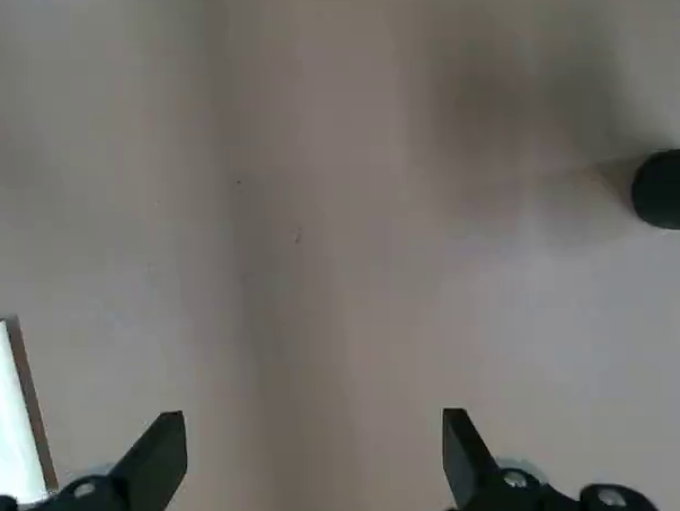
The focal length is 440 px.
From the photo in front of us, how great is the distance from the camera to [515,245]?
0.544 m

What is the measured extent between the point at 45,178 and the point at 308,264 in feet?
1.137

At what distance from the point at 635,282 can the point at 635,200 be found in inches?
4.14

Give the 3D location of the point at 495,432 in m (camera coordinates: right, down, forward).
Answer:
(0.207, 0.236, 0.576)

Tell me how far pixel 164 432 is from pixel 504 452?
0.569m

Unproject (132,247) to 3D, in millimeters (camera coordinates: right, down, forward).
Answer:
(-264, -10, 555)

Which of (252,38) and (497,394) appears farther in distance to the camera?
(497,394)

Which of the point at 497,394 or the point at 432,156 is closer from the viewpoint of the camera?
the point at 432,156

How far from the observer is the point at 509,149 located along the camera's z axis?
1.738 feet

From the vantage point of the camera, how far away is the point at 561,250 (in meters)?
0.544

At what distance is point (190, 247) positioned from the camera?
1.816ft

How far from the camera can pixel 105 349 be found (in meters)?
0.572

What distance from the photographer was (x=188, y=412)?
58.1 centimetres

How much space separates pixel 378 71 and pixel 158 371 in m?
0.473

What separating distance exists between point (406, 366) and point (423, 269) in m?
0.129

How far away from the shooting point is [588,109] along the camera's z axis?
52.2 centimetres

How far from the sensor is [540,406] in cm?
57.0

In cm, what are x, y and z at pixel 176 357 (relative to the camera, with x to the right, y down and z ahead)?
(-21.5, 13.3, 57.2)

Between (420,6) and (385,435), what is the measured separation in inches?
21.25

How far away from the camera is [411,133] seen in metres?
0.530
